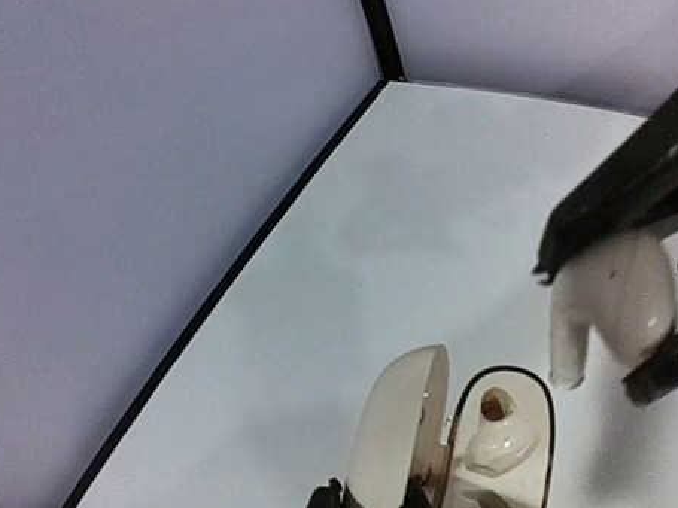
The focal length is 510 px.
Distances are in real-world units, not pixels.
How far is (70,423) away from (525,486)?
604 millimetres

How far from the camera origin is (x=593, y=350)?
46.4 centimetres

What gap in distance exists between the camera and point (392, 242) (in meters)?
0.64

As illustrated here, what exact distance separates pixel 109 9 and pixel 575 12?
24.26 inches

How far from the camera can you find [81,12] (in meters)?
0.43

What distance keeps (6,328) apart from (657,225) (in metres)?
0.56

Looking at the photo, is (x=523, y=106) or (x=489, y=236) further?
(x=523, y=106)

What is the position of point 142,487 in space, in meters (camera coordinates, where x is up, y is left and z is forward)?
(-0.273, 0.229, 0.524)

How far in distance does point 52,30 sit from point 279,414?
46.2 centimetres

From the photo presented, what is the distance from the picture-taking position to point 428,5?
763 mm

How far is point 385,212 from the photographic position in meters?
0.67

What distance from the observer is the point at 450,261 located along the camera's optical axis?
1.938ft

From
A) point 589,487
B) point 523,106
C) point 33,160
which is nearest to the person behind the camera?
point 589,487

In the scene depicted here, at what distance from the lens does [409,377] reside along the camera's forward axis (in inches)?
3.93

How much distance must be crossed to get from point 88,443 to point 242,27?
0.57 meters

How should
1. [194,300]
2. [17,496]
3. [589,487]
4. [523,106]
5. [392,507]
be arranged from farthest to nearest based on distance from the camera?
[523,106] > [194,300] > [17,496] > [589,487] > [392,507]

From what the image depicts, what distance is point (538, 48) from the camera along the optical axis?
2.338ft

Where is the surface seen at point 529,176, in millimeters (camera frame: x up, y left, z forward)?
(100, -249, 631)

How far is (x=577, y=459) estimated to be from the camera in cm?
40.7

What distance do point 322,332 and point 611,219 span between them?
1.757 ft

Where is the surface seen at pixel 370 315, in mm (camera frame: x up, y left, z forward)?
(-69, -35, 580)

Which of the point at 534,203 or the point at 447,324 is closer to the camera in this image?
the point at 447,324
